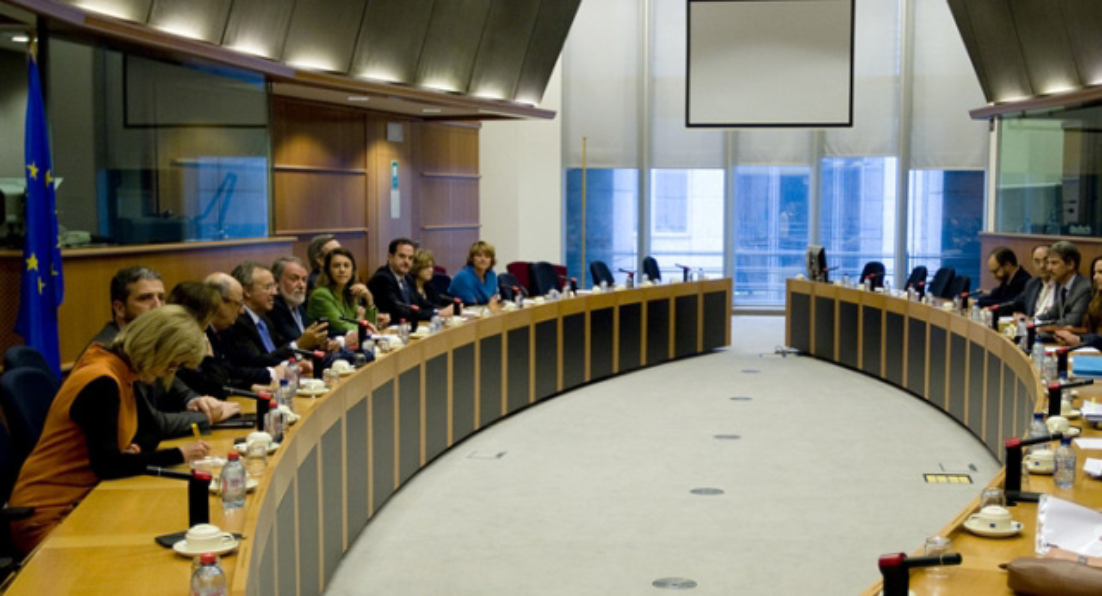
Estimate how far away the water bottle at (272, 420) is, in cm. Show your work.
Endpoints: (275, 398), (273, 441)
Actual span ≈ 14.8 cm
Span in pixels = √((275 − 273)² + (441 − 398)²) = 43 px
Focal length ≈ 1250 px
Depth = focal length × actual span ÷ span in pixels = 1250 × 14.8 ÷ 43 = 430.2 cm
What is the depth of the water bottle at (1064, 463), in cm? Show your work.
Endpoints: (1065, 437), (1064, 489)
Actual span ≈ 16.2 cm
Span in pixels = √((1065 − 1064)² + (489 − 437)²) = 52 px
Depth = focal length × actual span ÷ span in pixels = 1250 × 16.2 ÷ 52 = 389.4 cm
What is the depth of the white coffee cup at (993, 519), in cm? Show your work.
Endpoints: (966, 520), (1014, 523)
Actual span ≈ 13.1 cm
Span in pixels = √((1014 − 966)² + (523 − 520)²) = 48 px
Depth = focal length × actual span ÷ span in pixels = 1250 × 13.1 ÷ 48 = 341.1 cm
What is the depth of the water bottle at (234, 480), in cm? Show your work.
Endpoints: (233, 451), (233, 510)
Actual span ≈ 16.4 cm
Span in pixels = 510 − 451 = 59 px
Depth = focal length × actual span ÷ span in pixels = 1250 × 16.4 ÷ 59 = 347.5 cm
